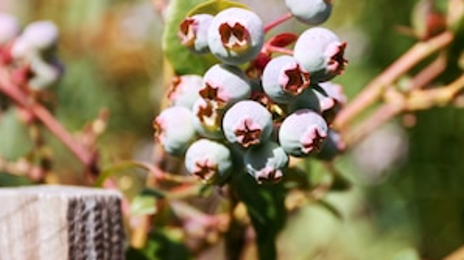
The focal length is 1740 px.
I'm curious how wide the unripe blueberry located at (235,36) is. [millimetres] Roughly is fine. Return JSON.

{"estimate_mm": 12}

